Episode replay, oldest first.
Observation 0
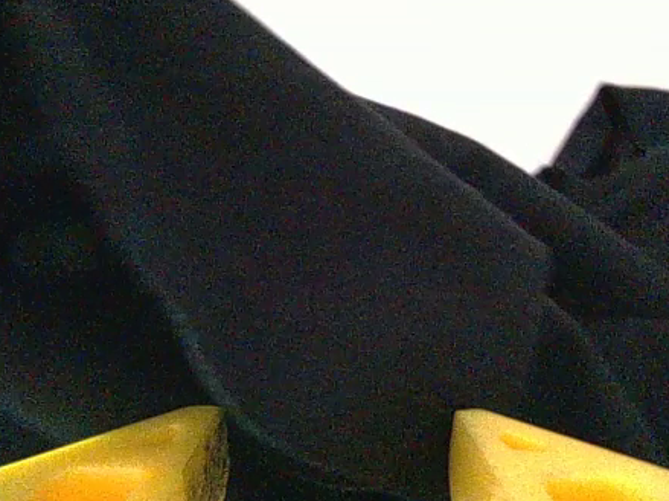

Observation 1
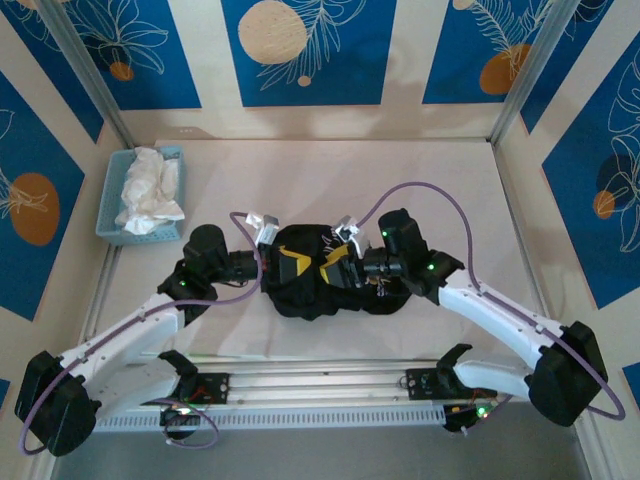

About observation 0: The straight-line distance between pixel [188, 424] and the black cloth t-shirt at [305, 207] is 3.5 centimetres.
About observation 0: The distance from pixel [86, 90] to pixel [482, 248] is 6.9 centimetres.
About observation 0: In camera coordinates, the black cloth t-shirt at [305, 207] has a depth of 8.8 centimetres.
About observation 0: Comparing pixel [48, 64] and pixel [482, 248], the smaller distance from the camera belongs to pixel [48, 64].
